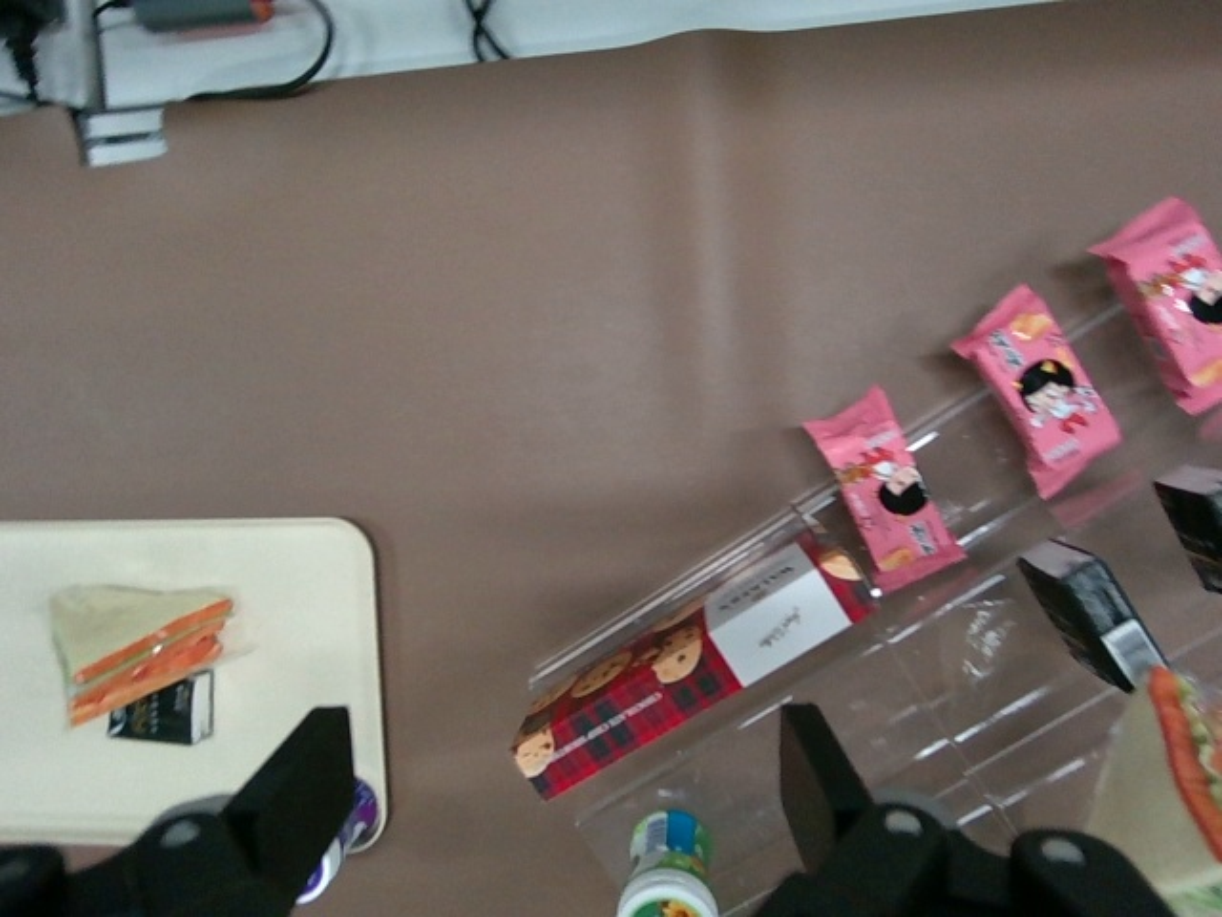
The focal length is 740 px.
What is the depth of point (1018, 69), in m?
0.504
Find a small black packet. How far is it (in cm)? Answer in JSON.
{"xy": [1075, 587], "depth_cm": 37.7}
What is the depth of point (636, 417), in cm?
54.4
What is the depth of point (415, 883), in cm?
58.2
